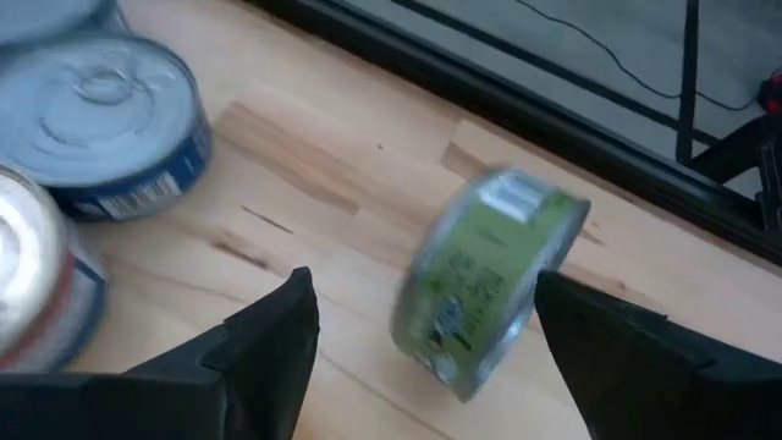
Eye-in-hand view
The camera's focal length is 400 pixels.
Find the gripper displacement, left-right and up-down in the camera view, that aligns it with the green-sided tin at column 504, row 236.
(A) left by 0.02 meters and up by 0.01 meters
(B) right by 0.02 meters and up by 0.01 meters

B

